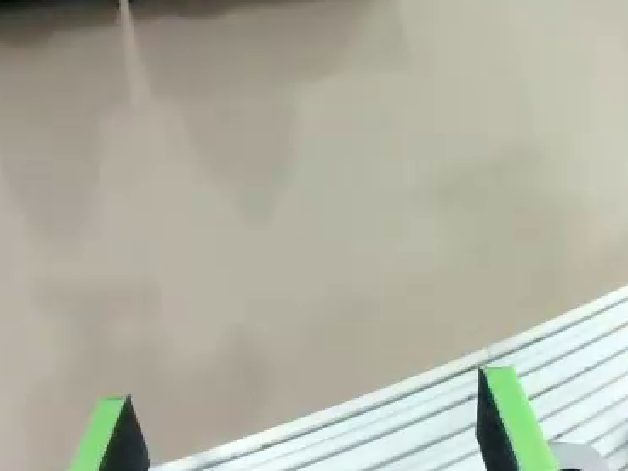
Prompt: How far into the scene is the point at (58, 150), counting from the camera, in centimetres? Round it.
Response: 42 centimetres

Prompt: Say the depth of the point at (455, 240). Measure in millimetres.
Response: 490 millimetres

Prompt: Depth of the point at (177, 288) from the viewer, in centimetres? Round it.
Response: 44 centimetres

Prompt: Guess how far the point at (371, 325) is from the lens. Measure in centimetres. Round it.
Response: 47 centimetres

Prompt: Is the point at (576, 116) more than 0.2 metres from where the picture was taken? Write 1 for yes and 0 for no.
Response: 1

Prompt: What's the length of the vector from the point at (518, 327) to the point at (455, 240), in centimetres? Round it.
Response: 9 centimetres

